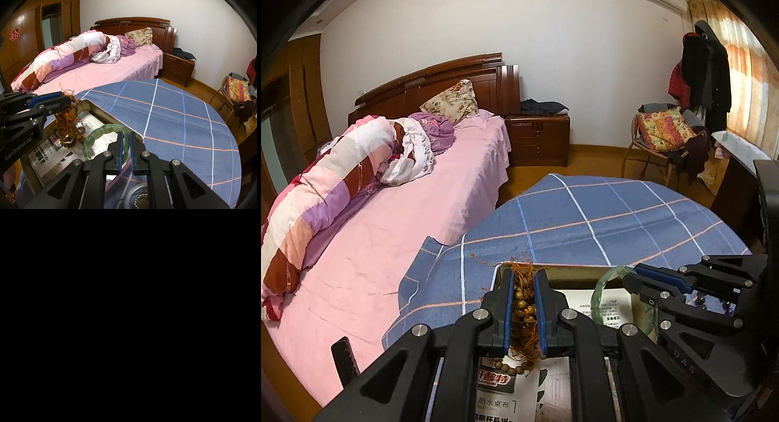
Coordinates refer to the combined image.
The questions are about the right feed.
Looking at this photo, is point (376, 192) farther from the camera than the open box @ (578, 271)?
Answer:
Yes.
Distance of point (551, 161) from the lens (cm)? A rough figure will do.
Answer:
Depth: 169 centimetres.
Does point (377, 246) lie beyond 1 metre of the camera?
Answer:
No.
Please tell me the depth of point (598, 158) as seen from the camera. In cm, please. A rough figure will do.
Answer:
Depth: 187 centimetres.
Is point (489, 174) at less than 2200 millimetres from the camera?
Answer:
Yes.
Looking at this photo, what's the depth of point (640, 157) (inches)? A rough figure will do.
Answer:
I'd estimate 64 inches.
